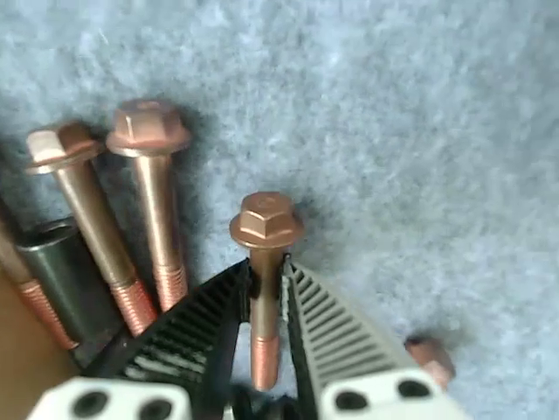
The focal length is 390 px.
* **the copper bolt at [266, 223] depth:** 0.10 metres
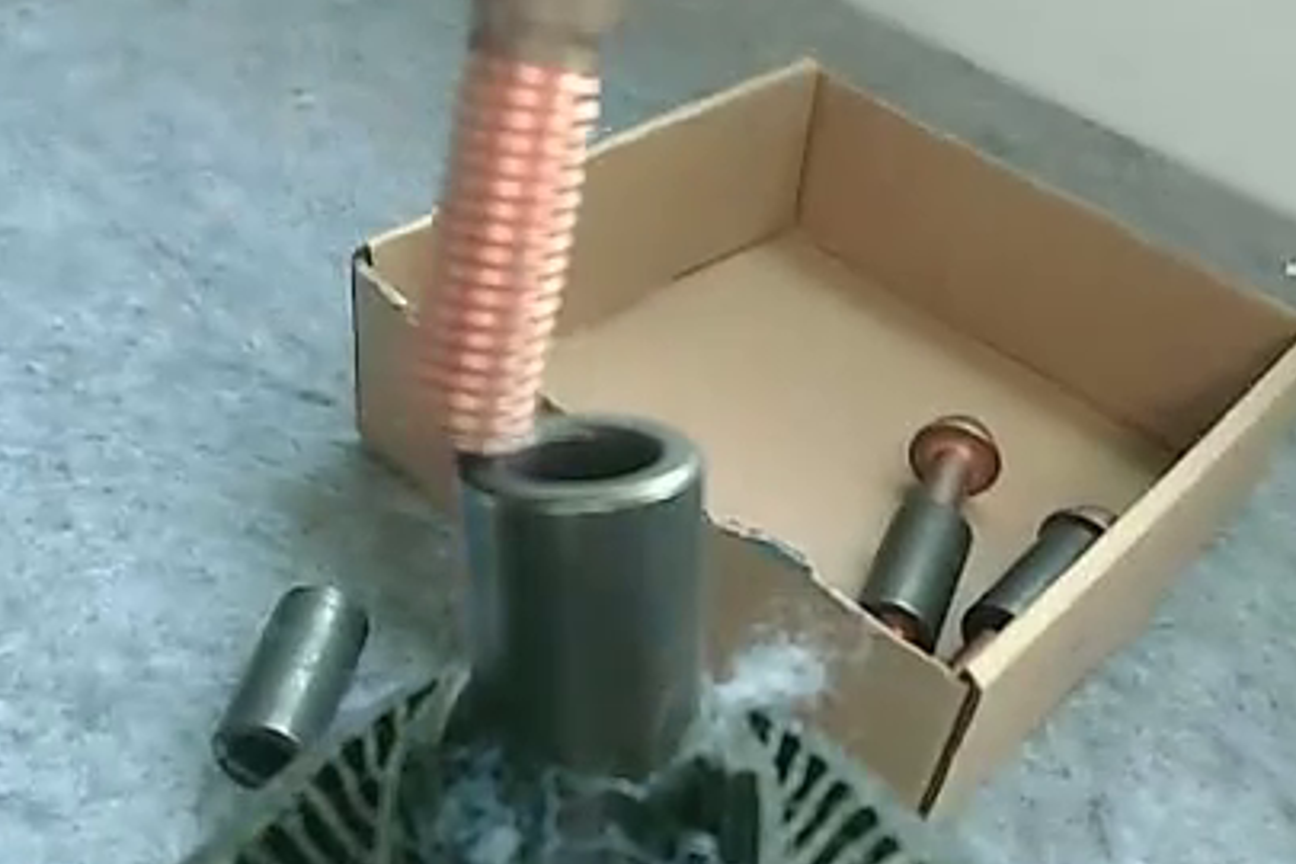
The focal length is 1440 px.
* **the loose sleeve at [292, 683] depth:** 0.25 metres
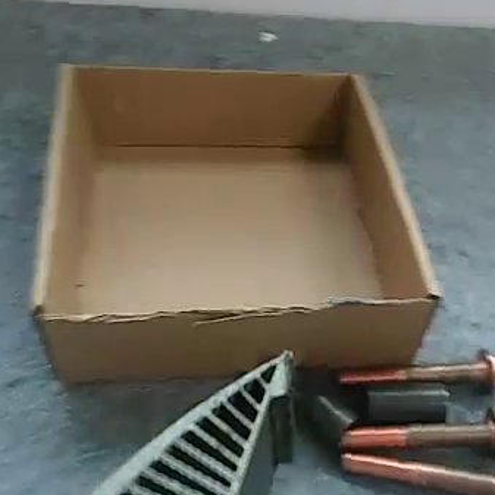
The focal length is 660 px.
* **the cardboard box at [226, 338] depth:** 0.26 metres
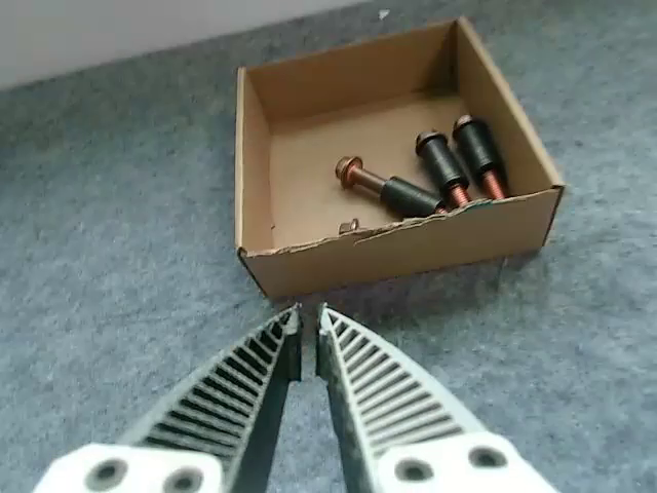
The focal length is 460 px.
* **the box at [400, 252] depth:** 0.23 metres
